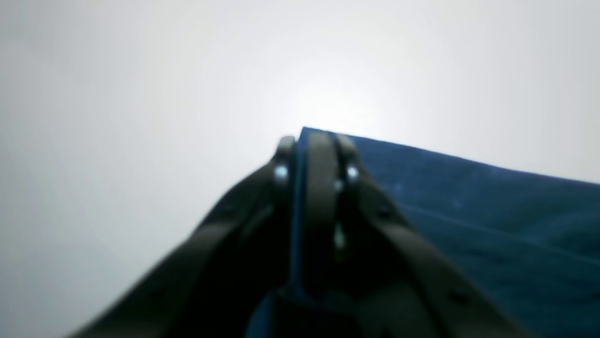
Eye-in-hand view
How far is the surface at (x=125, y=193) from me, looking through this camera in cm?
20.1 centimetres

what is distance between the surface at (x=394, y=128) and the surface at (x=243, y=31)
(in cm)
12.0 centimetres

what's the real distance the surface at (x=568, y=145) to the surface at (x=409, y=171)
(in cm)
8.9 centimetres

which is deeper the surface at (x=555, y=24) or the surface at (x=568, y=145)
the surface at (x=555, y=24)

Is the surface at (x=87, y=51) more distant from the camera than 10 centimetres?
yep

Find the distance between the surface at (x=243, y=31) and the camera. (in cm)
24.1 centimetres

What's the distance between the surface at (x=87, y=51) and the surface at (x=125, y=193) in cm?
11.6 centimetres

